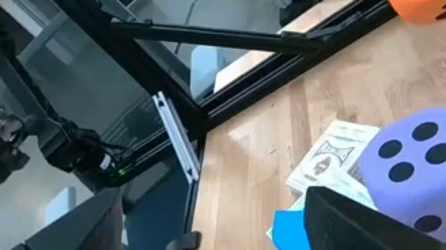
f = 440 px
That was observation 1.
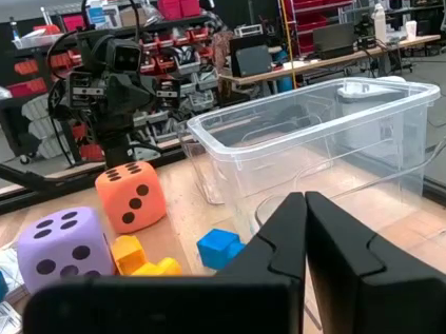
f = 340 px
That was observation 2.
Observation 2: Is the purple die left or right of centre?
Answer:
left
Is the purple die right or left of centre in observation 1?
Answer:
right
